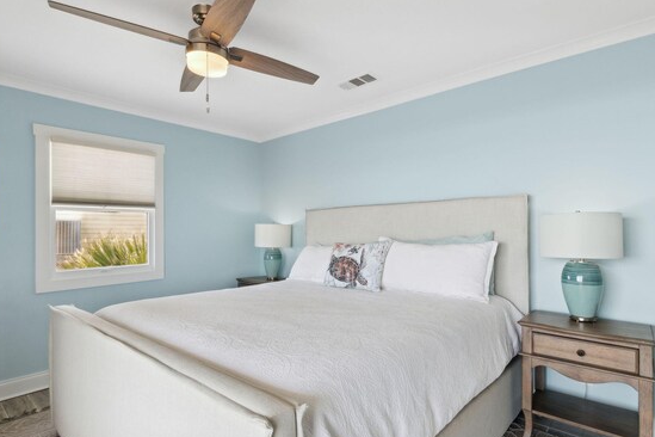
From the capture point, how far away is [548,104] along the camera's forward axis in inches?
99.6

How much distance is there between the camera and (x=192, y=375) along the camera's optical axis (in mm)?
1114

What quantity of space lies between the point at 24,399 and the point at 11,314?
0.67 m

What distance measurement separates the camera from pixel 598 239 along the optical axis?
200 cm

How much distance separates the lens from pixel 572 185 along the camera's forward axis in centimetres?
240

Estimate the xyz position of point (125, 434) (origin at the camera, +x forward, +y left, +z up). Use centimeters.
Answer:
(136, 78, -84)

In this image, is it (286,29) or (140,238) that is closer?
(286,29)

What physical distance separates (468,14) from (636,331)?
6.57 ft

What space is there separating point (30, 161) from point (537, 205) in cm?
398

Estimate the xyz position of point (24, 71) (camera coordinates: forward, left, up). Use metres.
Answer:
(2.79, 2.31, 1.12)

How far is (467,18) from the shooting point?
2128mm

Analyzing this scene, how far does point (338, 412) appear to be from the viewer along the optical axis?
41.1 inches

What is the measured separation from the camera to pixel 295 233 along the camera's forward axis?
4316 mm

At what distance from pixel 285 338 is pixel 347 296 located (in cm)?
102

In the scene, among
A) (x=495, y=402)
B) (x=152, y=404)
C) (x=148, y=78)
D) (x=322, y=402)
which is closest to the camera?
(x=322, y=402)

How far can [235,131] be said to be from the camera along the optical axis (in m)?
4.43

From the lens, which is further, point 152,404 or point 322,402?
point 152,404

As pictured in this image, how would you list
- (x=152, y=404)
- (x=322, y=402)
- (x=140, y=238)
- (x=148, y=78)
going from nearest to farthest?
1. (x=322, y=402)
2. (x=152, y=404)
3. (x=148, y=78)
4. (x=140, y=238)

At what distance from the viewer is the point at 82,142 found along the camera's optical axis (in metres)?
3.23

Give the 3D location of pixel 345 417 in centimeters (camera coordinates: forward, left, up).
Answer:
(105, -5, -60)

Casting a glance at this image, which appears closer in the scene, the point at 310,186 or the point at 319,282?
the point at 319,282

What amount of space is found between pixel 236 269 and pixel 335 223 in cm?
149

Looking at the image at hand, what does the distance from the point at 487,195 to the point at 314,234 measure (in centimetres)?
187
